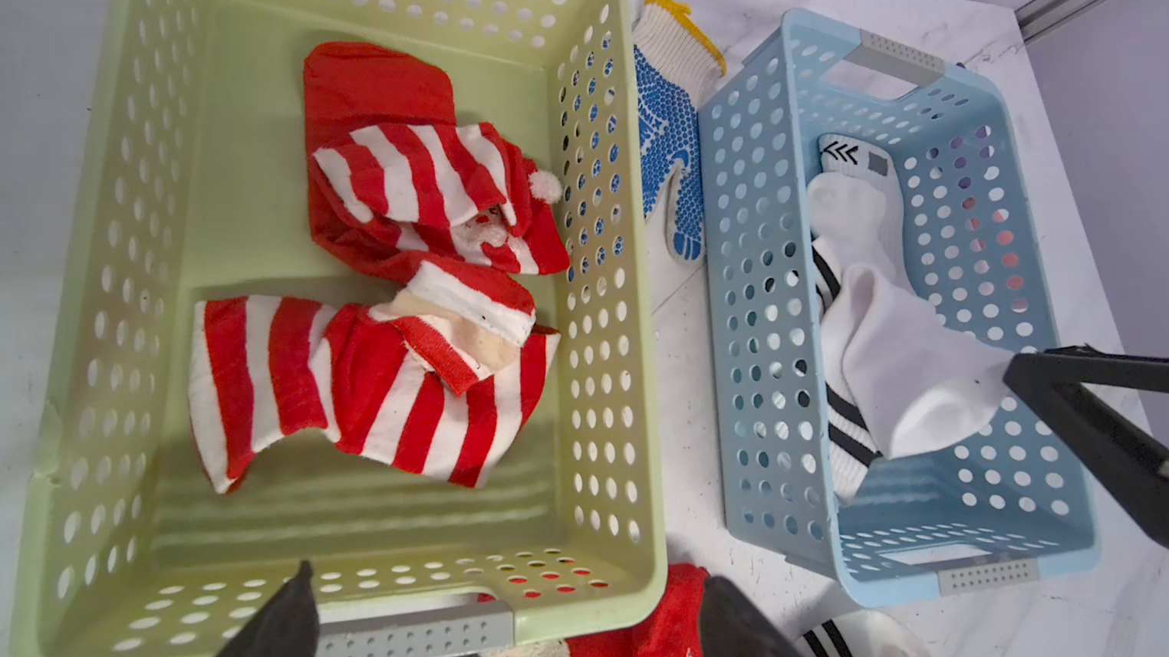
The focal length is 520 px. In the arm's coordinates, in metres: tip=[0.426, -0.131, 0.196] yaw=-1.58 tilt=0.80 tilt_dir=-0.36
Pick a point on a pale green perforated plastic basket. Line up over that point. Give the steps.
Pale green perforated plastic basket: pixel (133, 258)
Where the gripper would land: (400, 520)
Error right in the image ≈ -0.111 m
Error up in the image ≈ 0.095 m
Image right, in the arm's axes = (cos(yaw), sin(yaw)) = (cos(-1.58), sin(-1.58)) = (-0.009, -1.000)
Image up, in the arm's axes = (-sin(yaw), cos(yaw)) = (1.000, -0.009)
Move = error right × image right + error up × image up = -0.111 × (-0.009, -1.000) + 0.095 × (1.000, -0.009) = (0.096, 0.110) m
Goal = tip + move = (0.426, -0.131) + (0.096, 0.110) = (0.522, -0.021) m
Distance to move = √(0.096² + 0.110²) = 0.146 m
Lined up before moving (within 0.02 m)? 0.146 ≥ 0.02, so no
